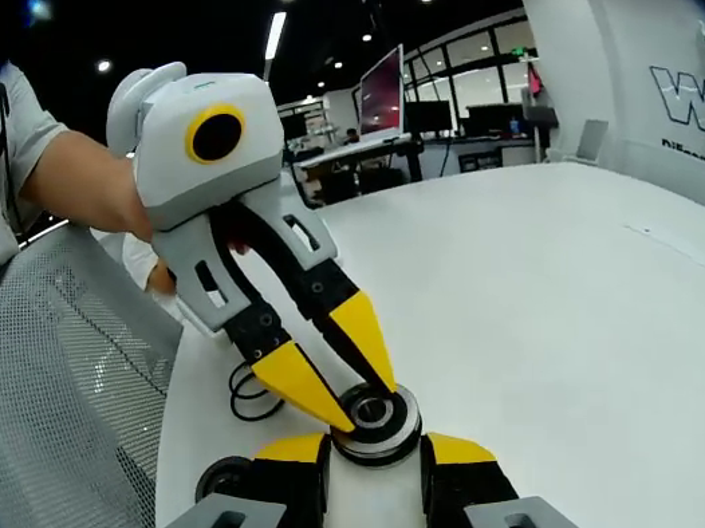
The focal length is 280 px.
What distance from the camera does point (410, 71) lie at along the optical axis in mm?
3896

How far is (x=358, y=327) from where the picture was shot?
0.12m

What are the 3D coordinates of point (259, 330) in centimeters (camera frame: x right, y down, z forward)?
(-3.9, 2.6, 11.0)

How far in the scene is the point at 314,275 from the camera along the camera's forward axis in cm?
13.0

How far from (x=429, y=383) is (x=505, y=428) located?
5.0 cm

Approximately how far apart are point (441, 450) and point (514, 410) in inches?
2.39

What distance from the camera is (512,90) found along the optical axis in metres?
2.56

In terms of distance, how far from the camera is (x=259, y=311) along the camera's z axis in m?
0.11

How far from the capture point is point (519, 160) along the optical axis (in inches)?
75.73

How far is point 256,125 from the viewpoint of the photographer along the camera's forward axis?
0.373ft

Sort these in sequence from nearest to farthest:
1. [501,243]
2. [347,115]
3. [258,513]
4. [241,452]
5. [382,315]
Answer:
1. [258,513]
2. [241,452]
3. [382,315]
4. [501,243]
5. [347,115]

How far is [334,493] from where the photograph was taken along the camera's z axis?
9.4 centimetres

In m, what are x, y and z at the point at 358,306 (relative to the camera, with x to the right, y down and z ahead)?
(0.003, 0.019, 0.126)

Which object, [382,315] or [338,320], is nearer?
[338,320]

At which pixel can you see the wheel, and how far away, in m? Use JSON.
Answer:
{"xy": [374, 422], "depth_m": 0.106}

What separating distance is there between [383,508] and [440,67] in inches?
186.63

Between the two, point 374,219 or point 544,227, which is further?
point 374,219

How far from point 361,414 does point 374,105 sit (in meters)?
0.81
